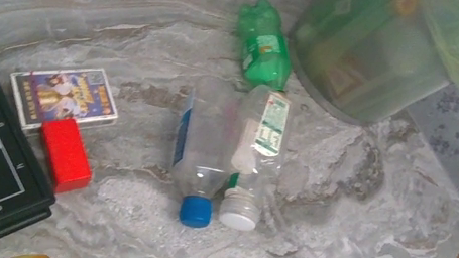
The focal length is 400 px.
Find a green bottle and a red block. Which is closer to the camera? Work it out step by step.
Green bottle: at (266, 61), depth ≈ 49.9 cm
Red block: at (63, 139), depth ≈ 35.1 cm
Depths: 35.1 < 49.9
Closer to the camera: red block
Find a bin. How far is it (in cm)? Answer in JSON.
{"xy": [421, 11], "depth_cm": 42.0}
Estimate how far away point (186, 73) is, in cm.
49.3
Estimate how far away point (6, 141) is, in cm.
31.7
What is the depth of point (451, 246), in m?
0.587
